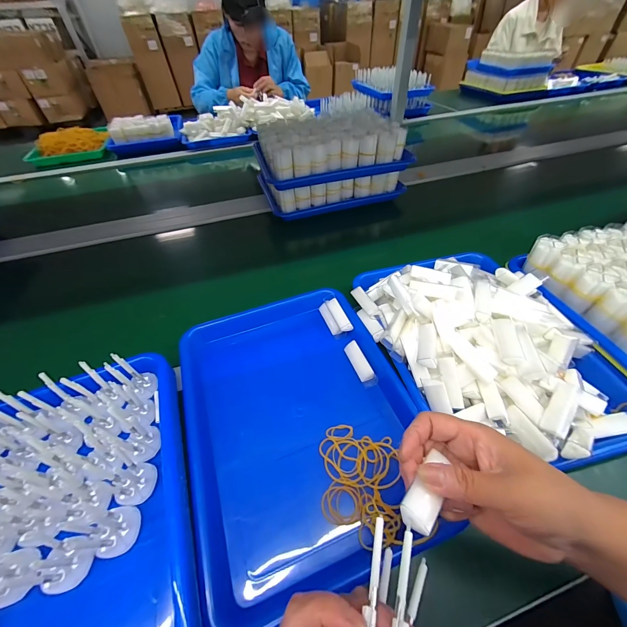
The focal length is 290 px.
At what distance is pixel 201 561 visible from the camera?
24.3cm

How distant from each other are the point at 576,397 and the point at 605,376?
92 millimetres

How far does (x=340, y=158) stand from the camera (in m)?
0.61

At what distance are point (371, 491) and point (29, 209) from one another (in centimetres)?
105.5

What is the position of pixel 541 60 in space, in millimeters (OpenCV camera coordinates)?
(910, -1008, 1148)

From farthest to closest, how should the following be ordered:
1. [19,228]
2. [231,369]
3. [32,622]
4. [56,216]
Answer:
[56,216], [19,228], [231,369], [32,622]

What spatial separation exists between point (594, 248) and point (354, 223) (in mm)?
463

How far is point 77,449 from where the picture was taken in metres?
0.31

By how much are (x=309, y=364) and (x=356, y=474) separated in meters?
0.16

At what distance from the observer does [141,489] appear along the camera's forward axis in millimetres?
276

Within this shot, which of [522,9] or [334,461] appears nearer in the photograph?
[334,461]

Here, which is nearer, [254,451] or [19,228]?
[254,451]

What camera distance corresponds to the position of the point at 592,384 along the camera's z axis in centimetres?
35.0

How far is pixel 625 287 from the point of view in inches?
14.08

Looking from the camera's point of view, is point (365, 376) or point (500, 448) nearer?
point (500, 448)

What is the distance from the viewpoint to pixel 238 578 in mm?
254

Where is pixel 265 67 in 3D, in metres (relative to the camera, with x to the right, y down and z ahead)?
(-0.211, -1.081, 1.268)

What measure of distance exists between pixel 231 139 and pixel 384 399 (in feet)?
3.41

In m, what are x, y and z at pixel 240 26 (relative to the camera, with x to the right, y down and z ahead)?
(-0.279, -1.092, 1.097)

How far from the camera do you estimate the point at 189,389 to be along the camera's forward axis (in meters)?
0.35

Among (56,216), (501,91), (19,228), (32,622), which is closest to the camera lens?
(32,622)

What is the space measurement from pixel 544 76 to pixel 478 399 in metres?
1.56

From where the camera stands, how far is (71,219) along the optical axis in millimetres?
914
